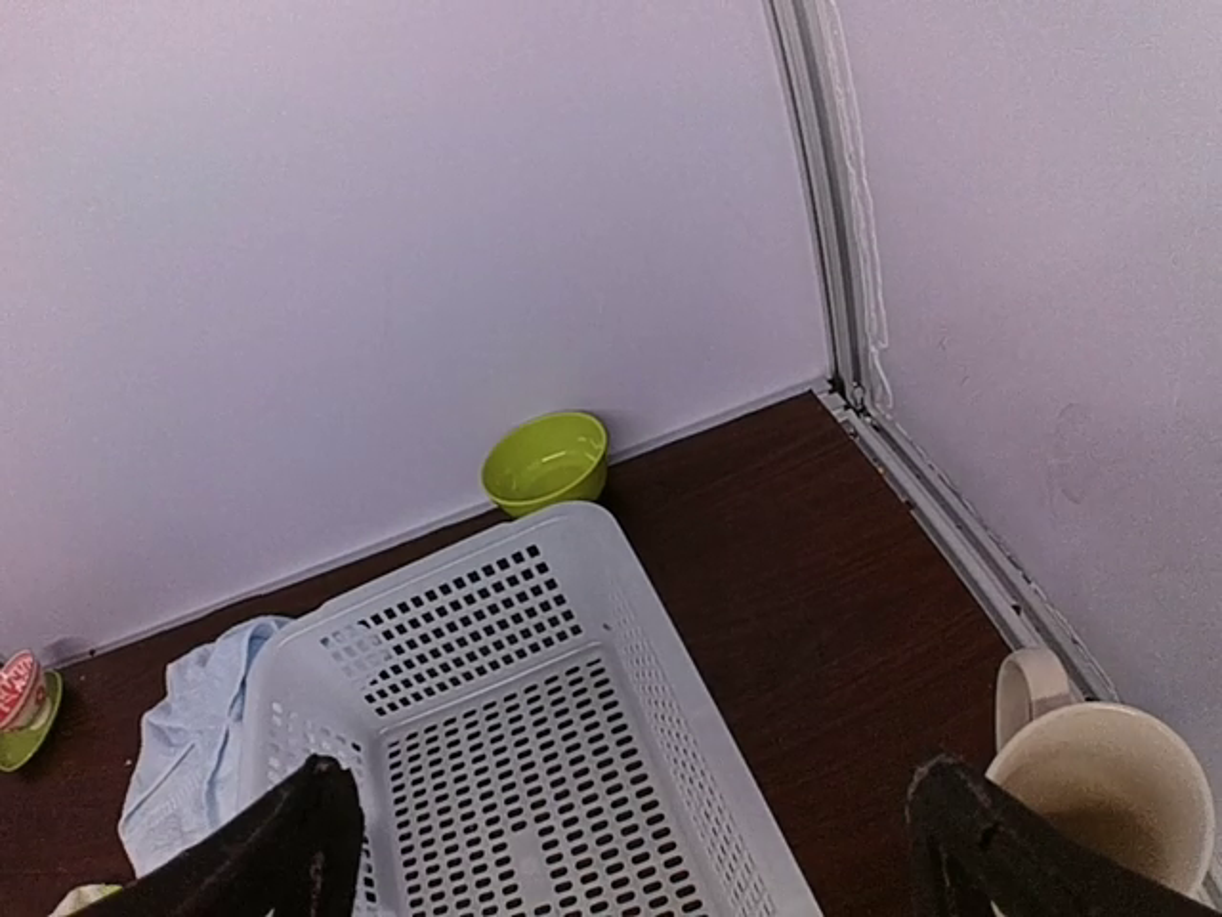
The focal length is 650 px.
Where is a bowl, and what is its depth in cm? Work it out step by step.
Pixel: (548, 463)
Opposite edges: (482, 477), (605, 449)
Span in pixels = √((605 − 482)² + (477 − 449)²) = 126 px
Real span ≈ 10.9 cm
Distance from the camera = focal length × real span ÷ span in pixels = 650 × 10.9 ÷ 126 = 56.2 cm
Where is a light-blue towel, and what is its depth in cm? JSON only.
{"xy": [184, 782], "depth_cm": 42.0}
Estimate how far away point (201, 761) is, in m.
0.424
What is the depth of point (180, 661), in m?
0.503
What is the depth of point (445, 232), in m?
0.468
